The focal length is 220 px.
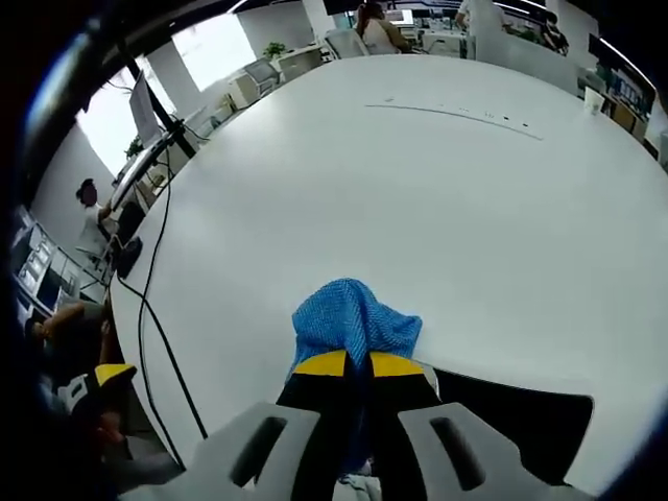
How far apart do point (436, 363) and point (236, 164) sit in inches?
16.51

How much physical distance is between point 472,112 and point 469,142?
4.79 inches

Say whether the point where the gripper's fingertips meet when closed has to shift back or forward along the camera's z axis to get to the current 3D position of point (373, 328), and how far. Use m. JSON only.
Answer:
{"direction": "back", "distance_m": 0.020}

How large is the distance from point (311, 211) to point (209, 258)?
0.140m

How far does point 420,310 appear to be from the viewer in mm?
147

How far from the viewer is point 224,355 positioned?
0.537 feet

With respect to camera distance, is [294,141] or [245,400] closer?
[245,400]

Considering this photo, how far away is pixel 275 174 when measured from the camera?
0.284m

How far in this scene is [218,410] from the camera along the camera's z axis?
13.6 cm

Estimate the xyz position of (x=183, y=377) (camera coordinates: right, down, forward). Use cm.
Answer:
(-17.1, 13.2, 15.8)

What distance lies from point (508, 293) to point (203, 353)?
0.914 feet

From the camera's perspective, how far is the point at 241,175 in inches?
12.38

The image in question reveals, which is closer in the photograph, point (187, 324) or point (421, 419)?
point (421, 419)

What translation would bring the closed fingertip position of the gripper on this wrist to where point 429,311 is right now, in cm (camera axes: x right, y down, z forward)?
(5.0, -1.4, 1.7)

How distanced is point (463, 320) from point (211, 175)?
0.466 metres

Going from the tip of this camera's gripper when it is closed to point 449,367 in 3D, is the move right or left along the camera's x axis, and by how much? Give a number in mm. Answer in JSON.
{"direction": "right", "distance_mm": 59}

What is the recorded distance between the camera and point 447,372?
115 mm

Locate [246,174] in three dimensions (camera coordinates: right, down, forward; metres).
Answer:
(-0.155, -0.125, 0.310)

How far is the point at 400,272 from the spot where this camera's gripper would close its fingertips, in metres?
0.065

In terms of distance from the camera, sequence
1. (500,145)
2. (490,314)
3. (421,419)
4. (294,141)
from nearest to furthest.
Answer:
(421,419), (490,314), (500,145), (294,141)

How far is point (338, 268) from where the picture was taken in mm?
183

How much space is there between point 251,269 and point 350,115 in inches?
12.34

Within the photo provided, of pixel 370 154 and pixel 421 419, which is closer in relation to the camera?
pixel 421 419

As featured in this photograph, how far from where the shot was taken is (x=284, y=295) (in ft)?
0.596

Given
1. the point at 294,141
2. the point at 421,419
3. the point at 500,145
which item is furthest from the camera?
the point at 294,141

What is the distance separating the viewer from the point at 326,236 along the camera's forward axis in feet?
0.668

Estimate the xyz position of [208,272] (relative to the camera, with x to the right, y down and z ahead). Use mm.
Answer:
(-158, 23, 221)
